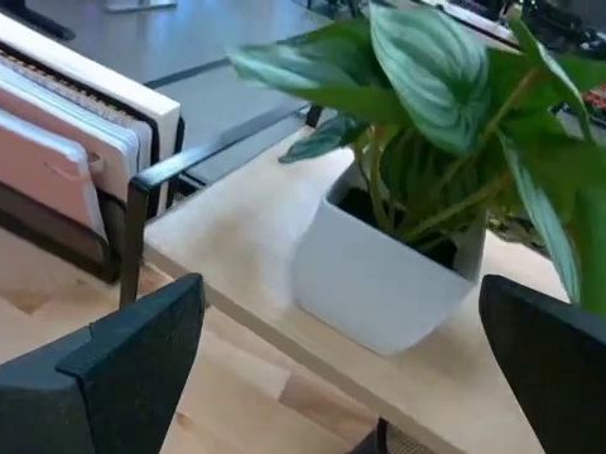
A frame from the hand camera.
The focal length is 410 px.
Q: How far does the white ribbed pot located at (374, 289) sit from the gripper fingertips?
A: Roughly 7.1 cm
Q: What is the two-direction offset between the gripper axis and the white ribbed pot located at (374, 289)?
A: 1.5 cm to the right and 3.3 cm down
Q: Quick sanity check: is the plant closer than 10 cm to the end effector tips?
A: Yes
